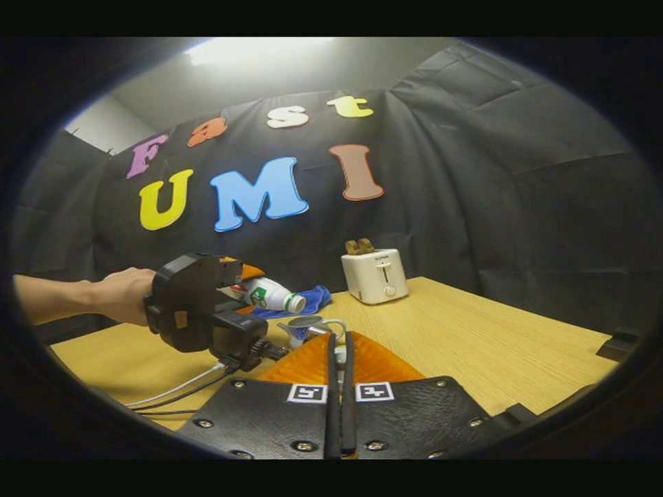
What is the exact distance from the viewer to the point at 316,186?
76.0 centimetres

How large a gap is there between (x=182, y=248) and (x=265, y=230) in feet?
1.241

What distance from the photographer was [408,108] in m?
0.731

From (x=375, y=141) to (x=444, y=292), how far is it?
0.688m

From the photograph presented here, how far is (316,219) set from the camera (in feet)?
2.485

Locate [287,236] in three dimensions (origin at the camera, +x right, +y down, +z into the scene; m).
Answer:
(-0.154, -0.049, 0.757)

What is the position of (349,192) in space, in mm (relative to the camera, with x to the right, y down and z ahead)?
(66, -230, 762)

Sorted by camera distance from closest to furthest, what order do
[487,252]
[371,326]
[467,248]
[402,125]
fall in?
[371,326]
[487,252]
[467,248]
[402,125]

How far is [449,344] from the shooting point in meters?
0.245

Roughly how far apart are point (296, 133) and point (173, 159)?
640mm

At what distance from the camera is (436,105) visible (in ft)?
2.013

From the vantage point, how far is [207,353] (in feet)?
1.124

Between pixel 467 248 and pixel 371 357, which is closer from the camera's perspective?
pixel 371 357

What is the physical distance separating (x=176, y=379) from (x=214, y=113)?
4.286 ft

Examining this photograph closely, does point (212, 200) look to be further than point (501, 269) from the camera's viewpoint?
Yes

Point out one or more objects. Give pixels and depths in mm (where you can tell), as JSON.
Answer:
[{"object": "teapot lid", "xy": [338, 356], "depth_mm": 106}, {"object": "wooden table", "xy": [469, 344], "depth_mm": 224}, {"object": "bottle", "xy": [269, 295]}, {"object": "cream toaster", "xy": [375, 275], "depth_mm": 524}]

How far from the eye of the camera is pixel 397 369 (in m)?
0.085

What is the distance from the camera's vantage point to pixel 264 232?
753mm
